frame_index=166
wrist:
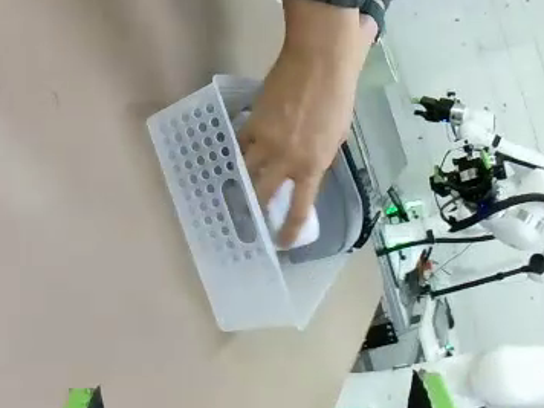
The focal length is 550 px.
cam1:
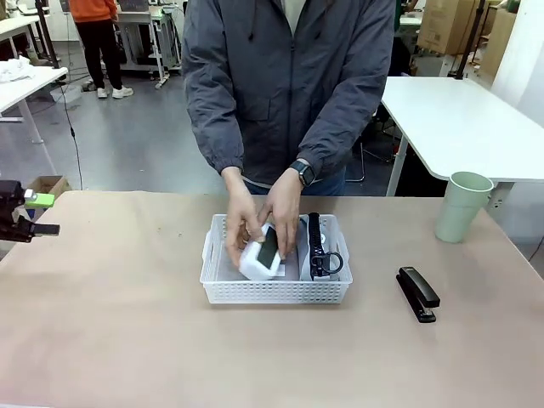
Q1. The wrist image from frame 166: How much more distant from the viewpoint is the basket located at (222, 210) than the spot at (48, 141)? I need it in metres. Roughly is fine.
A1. 0.11m.

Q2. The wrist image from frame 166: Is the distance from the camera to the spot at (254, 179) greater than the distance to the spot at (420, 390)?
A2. Yes.

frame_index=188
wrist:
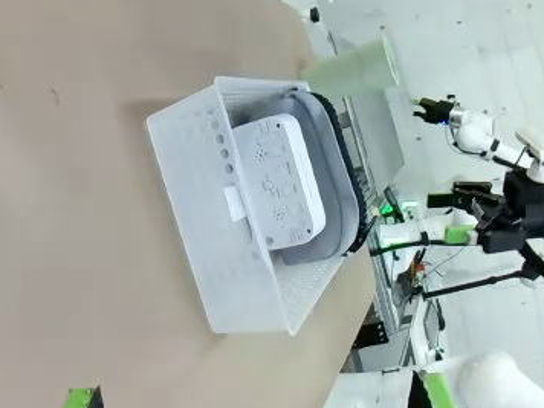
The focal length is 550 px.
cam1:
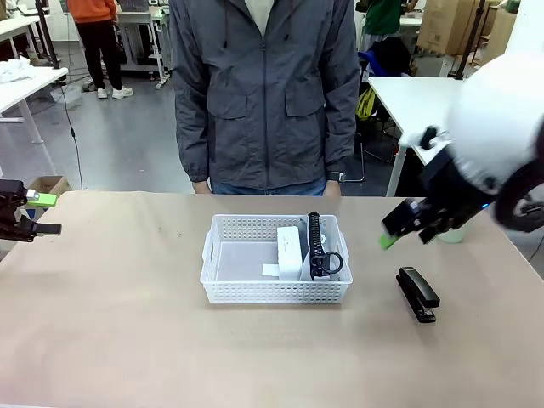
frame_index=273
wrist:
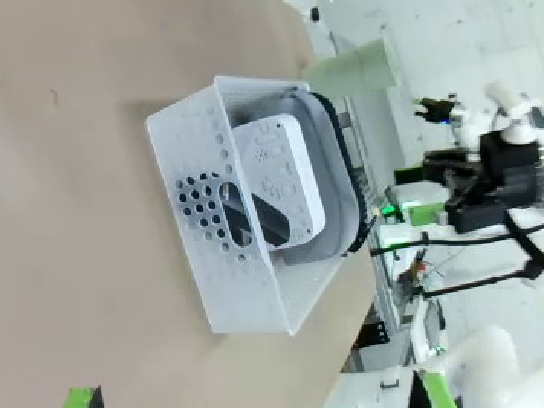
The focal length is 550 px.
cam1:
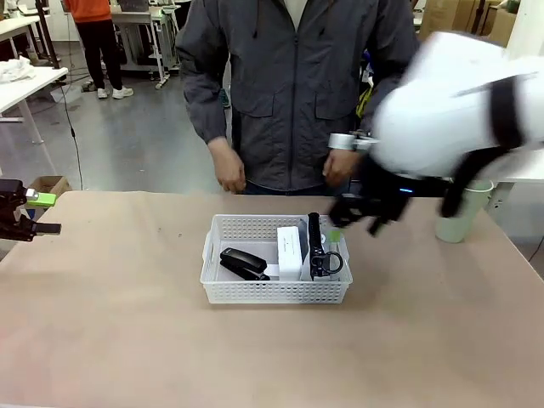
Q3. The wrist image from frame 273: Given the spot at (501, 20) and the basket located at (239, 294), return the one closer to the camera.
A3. The basket located at (239, 294).

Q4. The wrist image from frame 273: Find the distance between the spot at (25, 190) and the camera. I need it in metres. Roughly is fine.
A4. 0.30m.

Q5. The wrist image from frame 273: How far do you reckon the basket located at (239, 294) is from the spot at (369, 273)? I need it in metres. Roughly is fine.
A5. 0.67m.

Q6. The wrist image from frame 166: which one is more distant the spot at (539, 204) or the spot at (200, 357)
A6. The spot at (539, 204).

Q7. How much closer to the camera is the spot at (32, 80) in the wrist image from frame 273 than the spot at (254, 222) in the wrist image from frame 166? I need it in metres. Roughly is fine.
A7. 0.09m.

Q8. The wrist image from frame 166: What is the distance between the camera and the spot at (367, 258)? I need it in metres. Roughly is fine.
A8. 1.03m.

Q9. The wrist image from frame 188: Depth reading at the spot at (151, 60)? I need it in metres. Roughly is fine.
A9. 0.48m.

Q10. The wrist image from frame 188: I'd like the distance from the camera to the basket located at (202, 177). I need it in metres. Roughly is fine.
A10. 0.43m.

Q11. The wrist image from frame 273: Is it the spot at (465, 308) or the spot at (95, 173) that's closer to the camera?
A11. The spot at (95, 173).

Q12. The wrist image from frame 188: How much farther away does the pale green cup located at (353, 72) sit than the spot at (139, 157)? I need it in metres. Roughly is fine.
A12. 0.48m.

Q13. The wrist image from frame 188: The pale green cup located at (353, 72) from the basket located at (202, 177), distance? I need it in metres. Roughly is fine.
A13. 0.54m.

